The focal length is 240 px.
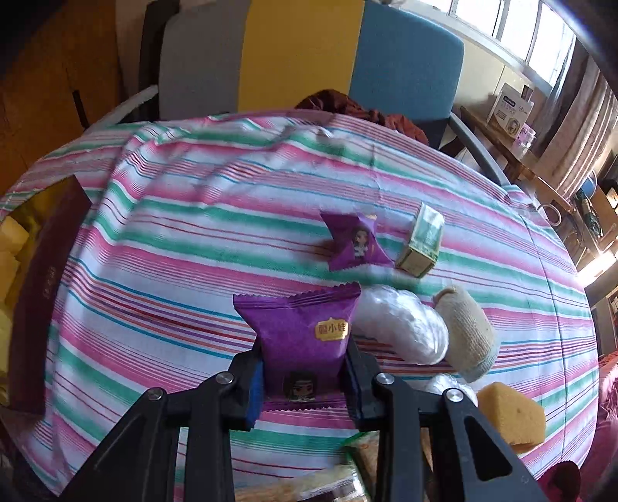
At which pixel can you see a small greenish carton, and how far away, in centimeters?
(423,241), 19.2 centimeters

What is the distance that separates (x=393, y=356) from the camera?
165 millimetres

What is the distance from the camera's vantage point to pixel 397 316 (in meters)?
0.142

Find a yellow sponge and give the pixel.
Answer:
(512, 419)

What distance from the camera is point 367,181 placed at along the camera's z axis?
270 mm

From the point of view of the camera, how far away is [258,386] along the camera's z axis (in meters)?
0.083

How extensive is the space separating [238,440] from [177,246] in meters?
0.165

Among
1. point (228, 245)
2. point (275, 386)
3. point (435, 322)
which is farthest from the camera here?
point (228, 245)

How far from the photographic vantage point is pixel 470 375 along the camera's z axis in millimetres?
135

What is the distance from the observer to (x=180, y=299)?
0.548 feet

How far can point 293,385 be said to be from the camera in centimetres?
9.4

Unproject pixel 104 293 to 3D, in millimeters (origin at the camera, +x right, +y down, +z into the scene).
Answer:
(-179, 22, 156)

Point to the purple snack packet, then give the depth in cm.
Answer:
(305, 340), 9.5 cm

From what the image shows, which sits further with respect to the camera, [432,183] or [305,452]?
[432,183]

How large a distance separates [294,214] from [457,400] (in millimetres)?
204

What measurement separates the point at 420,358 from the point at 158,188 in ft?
0.997

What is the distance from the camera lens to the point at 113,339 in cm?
13.8

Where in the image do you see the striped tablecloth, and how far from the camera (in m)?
(193, 239), 0.198 m

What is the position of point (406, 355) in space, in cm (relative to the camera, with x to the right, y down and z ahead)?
(6.9, 5.8, 14.3)

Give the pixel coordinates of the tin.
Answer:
[46,294]

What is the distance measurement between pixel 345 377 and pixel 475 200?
0.361 meters
